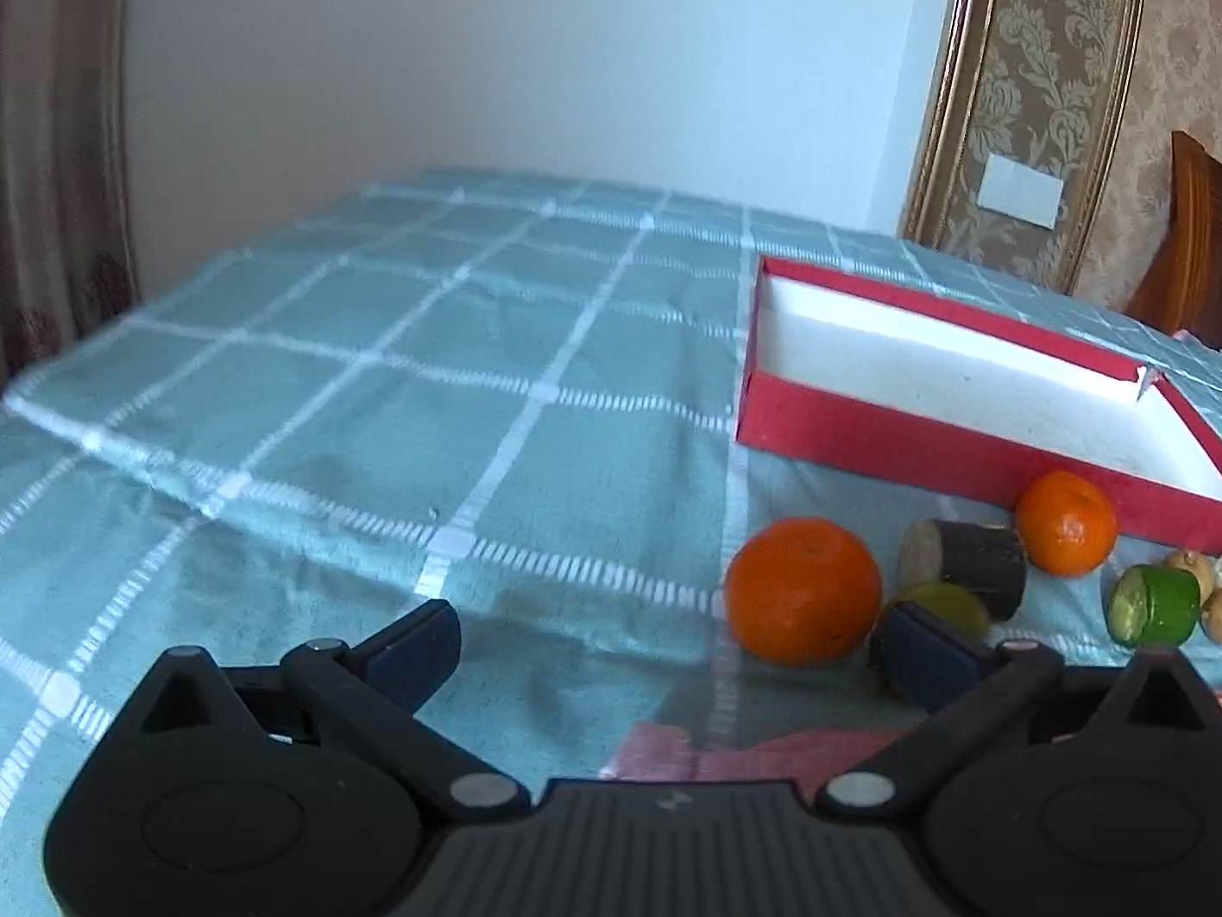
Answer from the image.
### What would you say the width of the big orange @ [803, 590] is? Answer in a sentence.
The big orange @ [803, 590] is approximately 0.043 meters in width.

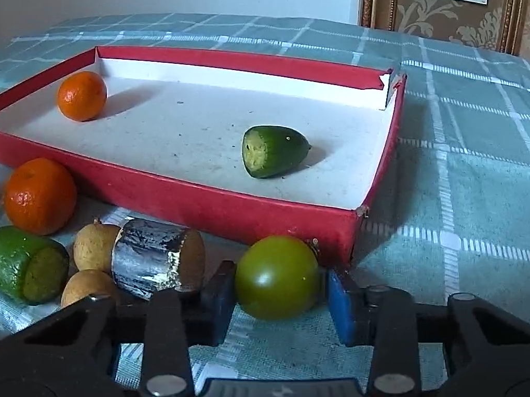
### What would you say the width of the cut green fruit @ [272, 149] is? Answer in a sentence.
The cut green fruit @ [272, 149] is approximately 0.040 meters in width.

